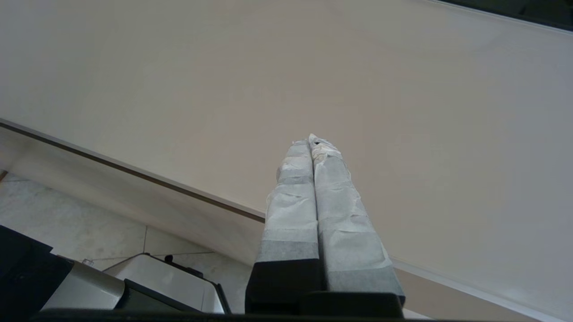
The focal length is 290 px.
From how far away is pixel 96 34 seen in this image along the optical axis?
0.256m

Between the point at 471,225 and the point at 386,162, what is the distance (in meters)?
0.067

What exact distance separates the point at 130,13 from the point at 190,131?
146 millimetres

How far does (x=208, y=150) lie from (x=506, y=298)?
0.212 meters

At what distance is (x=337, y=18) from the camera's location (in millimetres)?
260

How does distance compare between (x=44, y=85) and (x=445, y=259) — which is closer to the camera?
(x=445, y=259)

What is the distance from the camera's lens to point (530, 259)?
0.179 meters

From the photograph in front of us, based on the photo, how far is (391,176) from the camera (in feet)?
0.654

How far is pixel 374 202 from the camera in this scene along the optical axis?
0.637ft

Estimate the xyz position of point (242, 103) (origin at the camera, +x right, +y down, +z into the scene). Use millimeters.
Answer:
(-36, -46, 226)

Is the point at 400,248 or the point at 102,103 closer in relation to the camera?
the point at 400,248

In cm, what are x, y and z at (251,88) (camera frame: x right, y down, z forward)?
(-3.0, -5.9, 23.2)

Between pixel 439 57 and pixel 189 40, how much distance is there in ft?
0.711

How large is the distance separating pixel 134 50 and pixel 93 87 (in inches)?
1.85

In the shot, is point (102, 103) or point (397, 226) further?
point (102, 103)

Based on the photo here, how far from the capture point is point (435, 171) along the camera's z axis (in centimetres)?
20.0

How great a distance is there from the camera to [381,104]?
224 mm

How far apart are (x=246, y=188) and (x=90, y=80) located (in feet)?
0.537

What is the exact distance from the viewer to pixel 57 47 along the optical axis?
9.72 inches

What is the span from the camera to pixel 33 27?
0.255m

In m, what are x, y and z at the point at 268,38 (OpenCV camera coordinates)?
(-0.017, -0.108, 0.252)
